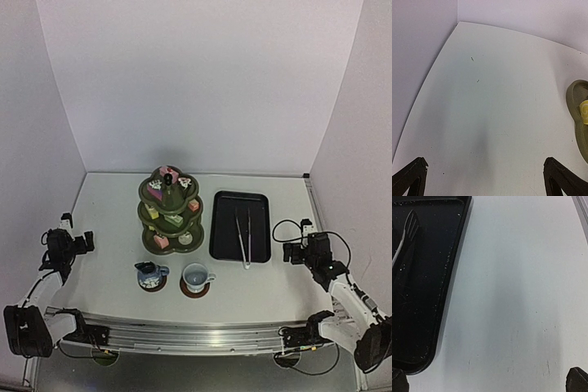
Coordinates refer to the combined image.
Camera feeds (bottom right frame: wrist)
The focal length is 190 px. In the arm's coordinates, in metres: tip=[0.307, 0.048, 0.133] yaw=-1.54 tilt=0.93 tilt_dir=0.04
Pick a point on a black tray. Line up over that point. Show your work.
Black tray: at (427, 265)
Going straight down, the gripper lands at: (489, 378)
Gap right in the picture: about -0.096 m
Gap up in the picture: about 0.165 m
Picture right, in the arm's axes = (cos(yaw), sin(yaw)) = (cos(-1.54), sin(-1.54)) = (0.031, -1.000)
Picture up, in the arm's axes = (-sin(yaw), cos(yaw)) = (1.000, 0.031)
Move = gap right * picture right + gap up * picture up = -0.096 * (0.031, -1.000) + 0.165 * (1.000, 0.031) = (0.162, 0.101) m
Target = tip + move = (0.307, 0.048) + (0.162, 0.101) = (0.469, 0.149) m
Distance to move = sqrt(0.162^2 + 0.101^2) = 0.191 m
Already lined up (within 0.02 m)? 0.191 >= 0.02, so no
